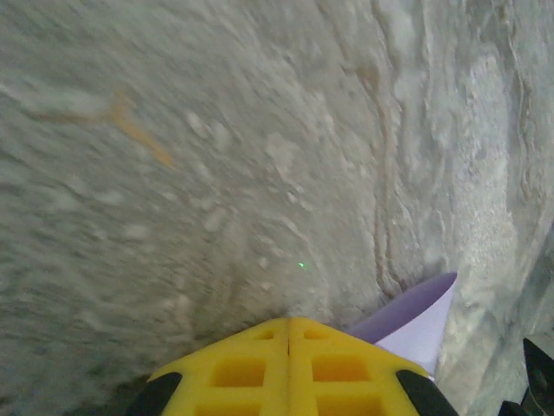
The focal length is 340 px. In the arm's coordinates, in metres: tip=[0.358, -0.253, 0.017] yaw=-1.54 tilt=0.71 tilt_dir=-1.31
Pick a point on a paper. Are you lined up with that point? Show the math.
Paper: at (420, 316)
Where the gripper would land if lowered vertically: (282, 333)
Gap right in the picture ≈ 0.061 m
Gap up in the picture ≈ -0.018 m (measured parallel to the ground, though from here the point appears above the landing spot)
Picture right, in the arm's axes = (cos(yaw), sin(yaw)) = (cos(-1.54), sin(-1.54)) = (0.031, -1.000)
Picture up, in the arm's axes = (-sin(yaw), cos(yaw)) = (1.000, 0.031)
Move = gap right × picture right + gap up × picture up = 0.061 × (0.031, -1.000) + (-0.018) × (1.000, 0.031) = (-0.016, -0.062) m
Target = tip + move = (0.358, -0.253) + (-0.016, -0.062) = (0.342, -0.315) m
Length of the move = √((-0.016)² + (-0.062)²) = 0.064 m
Lined up (within 0.02 m)? 0.064 ≥ 0.02, so no
